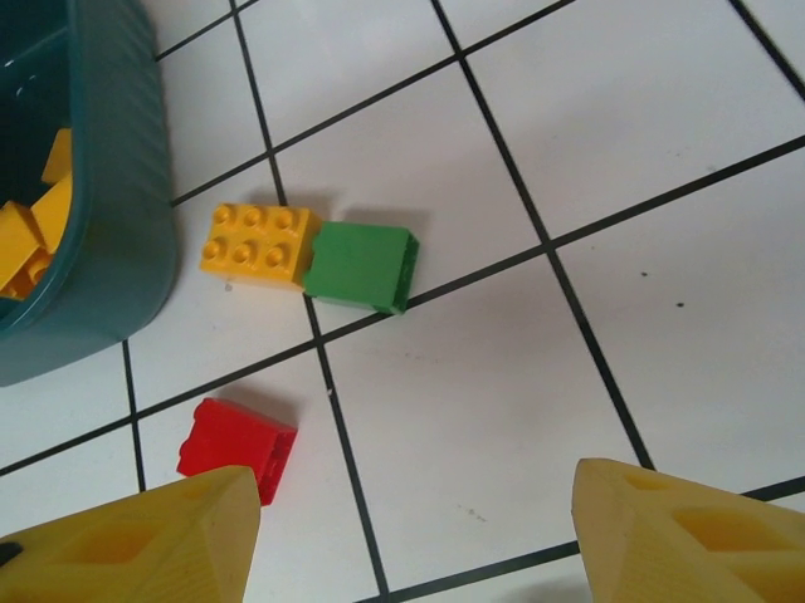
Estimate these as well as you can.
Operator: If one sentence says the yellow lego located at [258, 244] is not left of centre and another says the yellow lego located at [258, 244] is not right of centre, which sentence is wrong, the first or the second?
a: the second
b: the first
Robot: b
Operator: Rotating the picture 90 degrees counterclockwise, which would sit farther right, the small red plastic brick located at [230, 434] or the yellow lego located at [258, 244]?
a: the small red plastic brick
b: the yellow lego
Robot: a
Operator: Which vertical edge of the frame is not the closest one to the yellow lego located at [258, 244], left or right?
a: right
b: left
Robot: a
